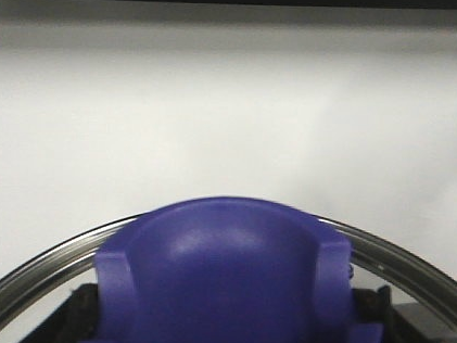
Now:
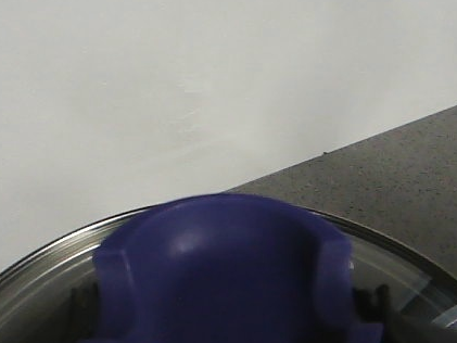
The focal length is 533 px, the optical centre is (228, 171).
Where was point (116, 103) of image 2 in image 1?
[365, 224]
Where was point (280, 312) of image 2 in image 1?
moved
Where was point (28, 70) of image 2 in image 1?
[319, 191]
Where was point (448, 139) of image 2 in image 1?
out of view
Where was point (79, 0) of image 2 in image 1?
[367, 152]
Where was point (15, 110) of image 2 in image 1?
hidden
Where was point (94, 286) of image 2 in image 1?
on the gripper
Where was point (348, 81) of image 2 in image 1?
out of view
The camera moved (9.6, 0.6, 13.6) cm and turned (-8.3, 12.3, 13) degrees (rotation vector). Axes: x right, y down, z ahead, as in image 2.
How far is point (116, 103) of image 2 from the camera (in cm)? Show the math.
Same point in image 1: (365, 224)
Lens distortion: small
With the camera's turn undone = (365, 224) rotated by (8.3, -12.3, -13) degrees = (248, 128)
Shift in x = 248 - 116 = 132 px
Pixels from centre = 248 - 228 = 20 px
Depth = (focal length * move right - pixels from centre * move ahead) / shift = (533 * 9.6 - 20 * 13.6) / 132 = (5116.8 - 272) / 132 = 4844.8 / 132 = 36.7 cm
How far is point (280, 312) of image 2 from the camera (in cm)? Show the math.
Same point in image 1: it moved, so can't triangulate
Estimated depth: about 11.4 cm
